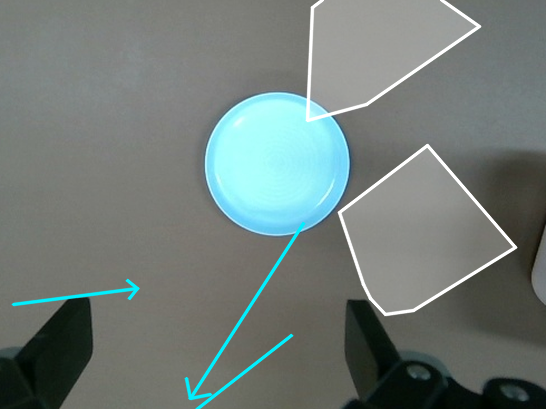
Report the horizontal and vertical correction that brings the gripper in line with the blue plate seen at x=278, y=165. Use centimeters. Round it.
right 5 / up 2
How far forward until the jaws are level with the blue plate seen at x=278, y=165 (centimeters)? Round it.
41
